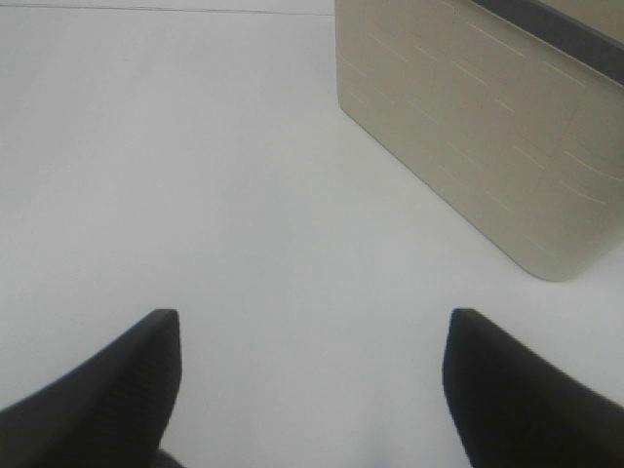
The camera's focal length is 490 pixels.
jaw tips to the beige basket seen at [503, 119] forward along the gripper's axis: 0.244 m.
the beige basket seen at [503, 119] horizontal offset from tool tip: Right: 0.140 m.
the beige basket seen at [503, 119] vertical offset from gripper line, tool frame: Up: 0.013 m.
